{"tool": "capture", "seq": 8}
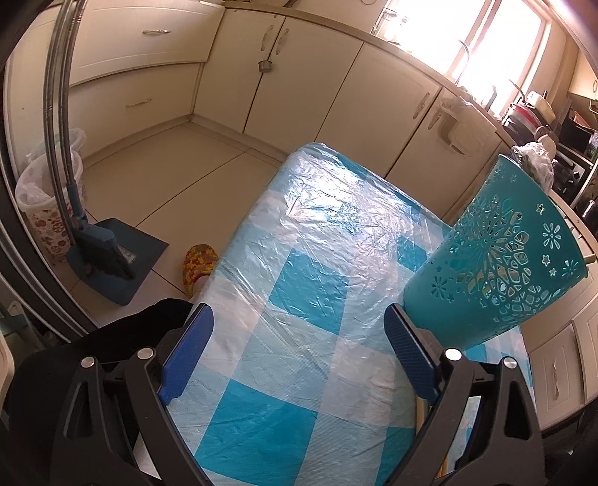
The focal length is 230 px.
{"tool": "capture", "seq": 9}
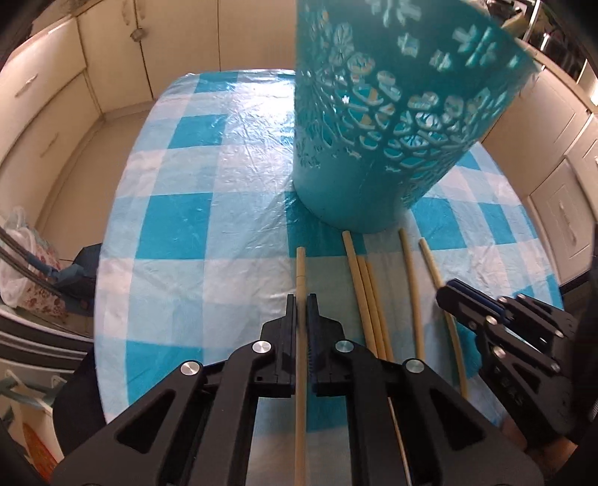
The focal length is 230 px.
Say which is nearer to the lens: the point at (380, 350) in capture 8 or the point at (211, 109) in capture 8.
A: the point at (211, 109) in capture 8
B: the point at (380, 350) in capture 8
B
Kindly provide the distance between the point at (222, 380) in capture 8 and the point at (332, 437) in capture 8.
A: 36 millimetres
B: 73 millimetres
B
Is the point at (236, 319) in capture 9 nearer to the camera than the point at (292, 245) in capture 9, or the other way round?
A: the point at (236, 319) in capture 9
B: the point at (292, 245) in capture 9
A
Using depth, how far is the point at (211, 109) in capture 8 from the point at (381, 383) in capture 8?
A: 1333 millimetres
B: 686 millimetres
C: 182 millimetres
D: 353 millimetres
A
